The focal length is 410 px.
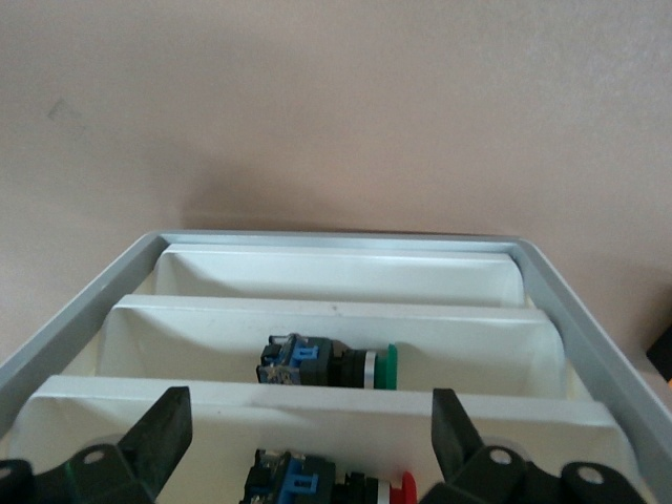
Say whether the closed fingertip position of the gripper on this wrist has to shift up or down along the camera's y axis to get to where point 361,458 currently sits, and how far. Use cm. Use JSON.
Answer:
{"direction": "down", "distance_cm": 3.1}

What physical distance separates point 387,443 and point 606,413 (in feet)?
0.298

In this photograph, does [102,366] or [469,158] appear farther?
[469,158]

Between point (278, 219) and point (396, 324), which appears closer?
point (396, 324)

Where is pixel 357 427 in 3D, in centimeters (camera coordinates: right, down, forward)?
(0.8, 7.3, 17.4)

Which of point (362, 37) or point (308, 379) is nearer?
point (308, 379)

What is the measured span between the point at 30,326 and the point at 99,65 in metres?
0.269

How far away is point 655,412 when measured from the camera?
6.13 inches

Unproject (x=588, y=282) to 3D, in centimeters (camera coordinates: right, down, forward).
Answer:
(18.8, 2.0, 30.4)

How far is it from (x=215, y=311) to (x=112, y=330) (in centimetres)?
5.9

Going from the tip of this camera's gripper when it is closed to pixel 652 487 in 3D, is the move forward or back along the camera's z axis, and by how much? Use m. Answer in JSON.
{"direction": "back", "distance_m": 0.018}

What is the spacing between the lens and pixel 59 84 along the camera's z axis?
0.276 meters

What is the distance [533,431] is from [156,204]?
28.7 centimetres

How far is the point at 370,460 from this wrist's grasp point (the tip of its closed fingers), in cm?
4.5

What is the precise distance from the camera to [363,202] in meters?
0.293

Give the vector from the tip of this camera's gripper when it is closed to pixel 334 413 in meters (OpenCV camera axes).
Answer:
(0.008, 0.003, 0.006)

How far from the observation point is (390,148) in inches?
10.75

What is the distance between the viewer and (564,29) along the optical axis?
0.755 feet

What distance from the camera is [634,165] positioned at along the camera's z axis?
0.857 feet

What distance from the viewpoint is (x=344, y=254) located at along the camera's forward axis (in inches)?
11.30

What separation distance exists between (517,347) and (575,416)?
6.4 centimetres

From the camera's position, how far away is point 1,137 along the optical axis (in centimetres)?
29.9

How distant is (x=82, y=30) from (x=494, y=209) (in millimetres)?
296

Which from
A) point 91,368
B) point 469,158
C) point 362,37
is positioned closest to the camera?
point 91,368

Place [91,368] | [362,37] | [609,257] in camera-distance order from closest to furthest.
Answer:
1. [91,368]
2. [362,37]
3. [609,257]

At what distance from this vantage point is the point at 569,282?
0.306m

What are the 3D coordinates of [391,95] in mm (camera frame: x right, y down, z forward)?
(33, -102, 257)
